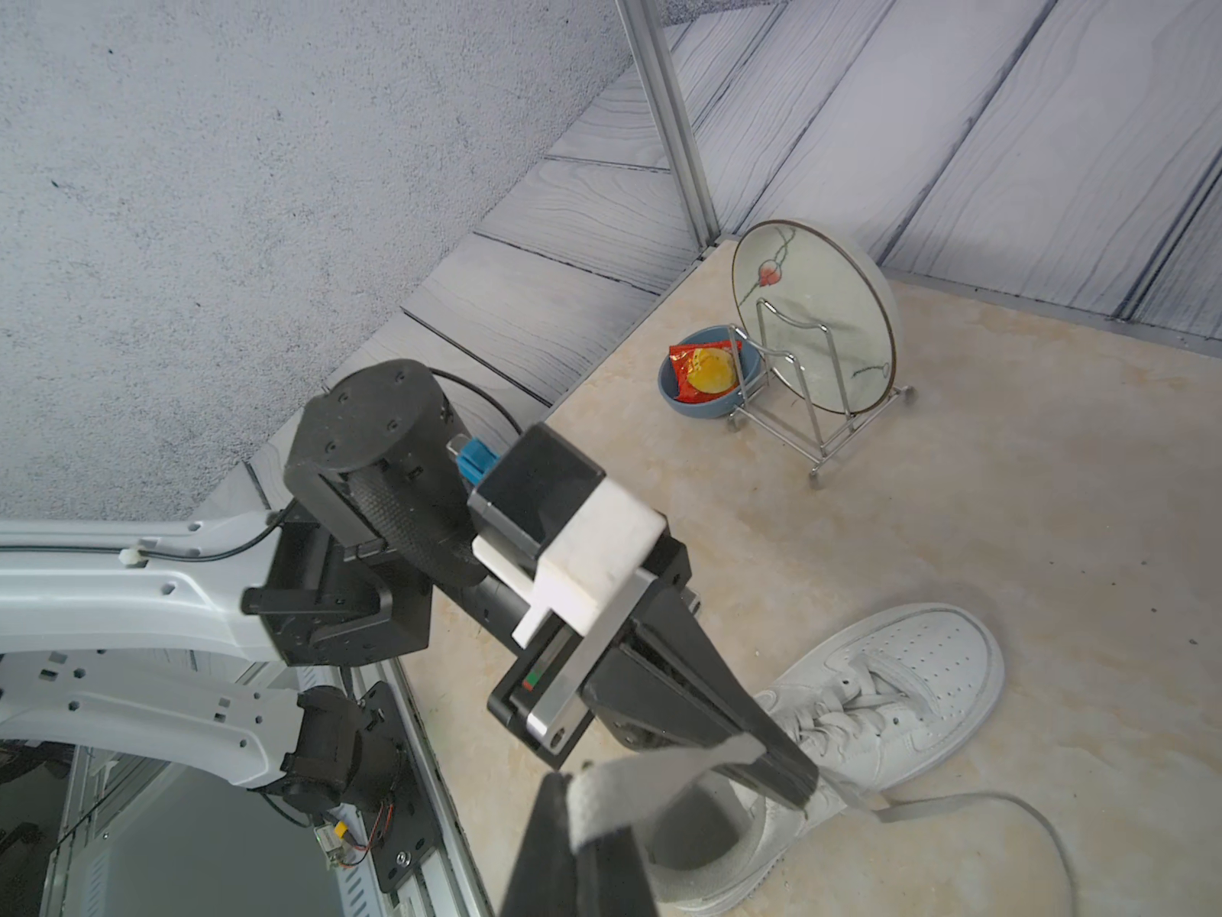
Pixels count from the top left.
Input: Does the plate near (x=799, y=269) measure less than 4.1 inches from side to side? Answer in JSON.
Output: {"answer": false}
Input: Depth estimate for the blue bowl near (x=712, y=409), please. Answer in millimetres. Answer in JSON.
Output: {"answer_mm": 558}
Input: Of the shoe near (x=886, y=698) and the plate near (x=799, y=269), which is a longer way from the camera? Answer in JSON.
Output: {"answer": "plate"}
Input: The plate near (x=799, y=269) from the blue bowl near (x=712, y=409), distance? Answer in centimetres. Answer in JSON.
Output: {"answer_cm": 16.7}
